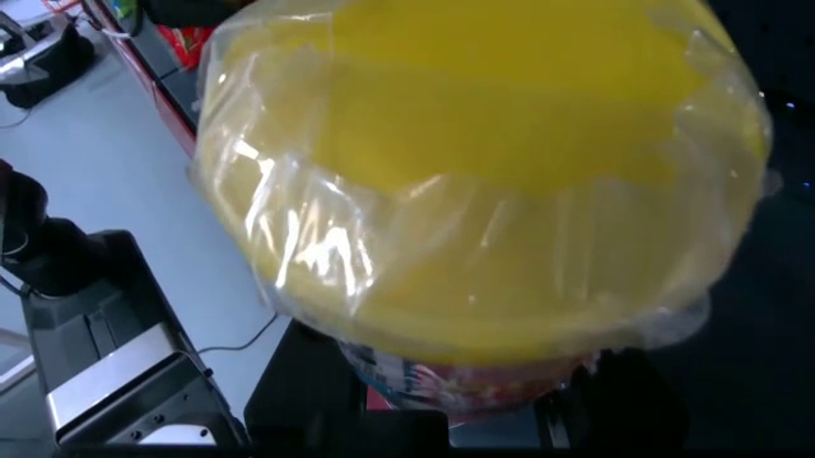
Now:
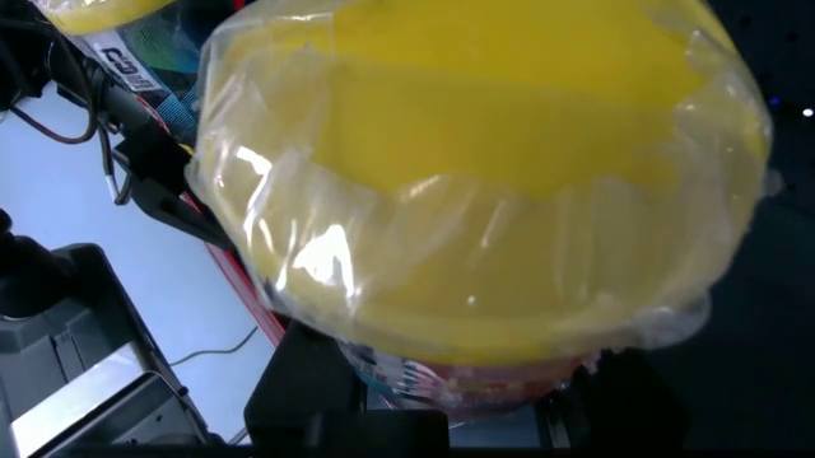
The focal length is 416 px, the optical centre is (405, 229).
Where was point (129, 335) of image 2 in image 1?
[159, 316]
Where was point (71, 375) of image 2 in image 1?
[104, 352]
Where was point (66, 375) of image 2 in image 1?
[99, 352]
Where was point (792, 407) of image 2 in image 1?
[805, 384]
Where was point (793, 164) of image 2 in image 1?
[808, 161]
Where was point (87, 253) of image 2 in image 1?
[119, 239]
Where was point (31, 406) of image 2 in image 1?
[65, 380]
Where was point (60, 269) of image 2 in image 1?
[97, 252]
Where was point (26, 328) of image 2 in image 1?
[61, 307]
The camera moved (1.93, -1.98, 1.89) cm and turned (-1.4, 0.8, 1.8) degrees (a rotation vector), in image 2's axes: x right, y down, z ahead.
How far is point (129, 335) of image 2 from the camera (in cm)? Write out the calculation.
Match in image 1: (159, 316)
Lens distortion: small
Without the rotation = (159, 316) rotated by (1.4, -0.8, -1.8) degrees = (155, 314)
Parallax in x = 155 - 129 = 26 px
Pixels from centre = 155 - 405 = -250 px
Depth = (focal length * move right - pixels from centre * move ahead) / parallax = (416 * 1.93 - (-250) * 1.89) / 26 = (802.88 - (-472.5)) / 26 = 1275.38 / 26 = 49.1 cm
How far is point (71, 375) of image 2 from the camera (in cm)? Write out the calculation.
Match in image 1: (104, 352)
Lens distortion: small
Without the rotation = (104, 352) rotated by (1.4, -0.8, -1.8) degrees = (101, 352)
Parallax in x = 101 - 71 = 30 px
Pixels from centre = 101 - 405 = -304 px
Depth = (focal length * move right - pixels from centre * move ahead) / parallax = (416 * 1.93 - (-304) * 1.89) / 30 = (802.88 - (-574.56)) / 30 = 1377.44 / 30 = 45.9 cm
